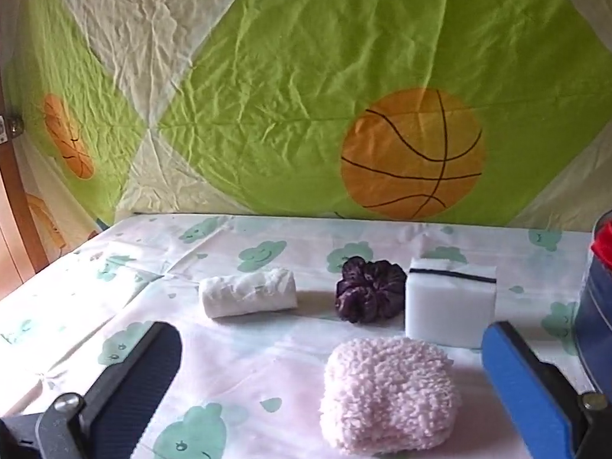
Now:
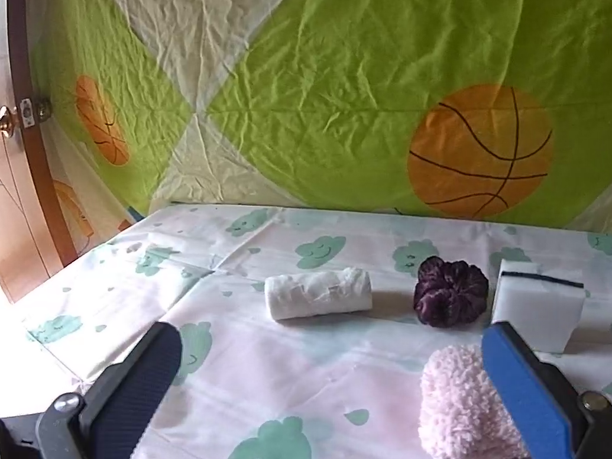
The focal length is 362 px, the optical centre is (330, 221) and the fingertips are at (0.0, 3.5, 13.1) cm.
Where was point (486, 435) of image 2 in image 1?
[377, 423]
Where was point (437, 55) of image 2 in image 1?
[362, 64]
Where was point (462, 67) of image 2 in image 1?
[386, 73]
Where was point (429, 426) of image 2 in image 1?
[327, 413]
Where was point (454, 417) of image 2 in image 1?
[345, 404]
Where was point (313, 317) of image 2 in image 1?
[243, 315]
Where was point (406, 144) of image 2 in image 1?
[338, 151]
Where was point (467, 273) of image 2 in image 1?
[387, 272]
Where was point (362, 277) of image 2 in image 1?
[286, 277]
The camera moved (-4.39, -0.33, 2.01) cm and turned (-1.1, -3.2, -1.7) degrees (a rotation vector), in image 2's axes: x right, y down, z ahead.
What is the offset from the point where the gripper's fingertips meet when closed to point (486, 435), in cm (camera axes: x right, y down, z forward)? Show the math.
Same point in image 1: (377, 423)
Lens distortion: too large to triangulate
Estimated depth ≈ 13.6 cm
Right of the camera ≈ 7.3 cm
Down from the camera ≈ 10.0 cm
From the fingertips = (right, down, depth) - fingertips = (7.3, 10.0, 13.6) - (0.0, 3.5, 13.1) = (7.3, 6.5, 0.5) cm
Between the fingers? no
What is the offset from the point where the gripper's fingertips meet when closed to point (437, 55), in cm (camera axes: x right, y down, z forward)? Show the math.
Same point in image 1: (362, 64)
Lens distortion: too large to triangulate
Estimated depth ≈ 28.8 cm
Right of the camera ≈ 9.6 cm
Down from the camera ≈ -14.7 cm
From the fingertips = (right, down, depth) - fingertips = (9.6, -14.7, 28.8) - (0.0, 3.5, 13.1) = (9.6, -18.2, 15.7) cm
Between the fingers? no
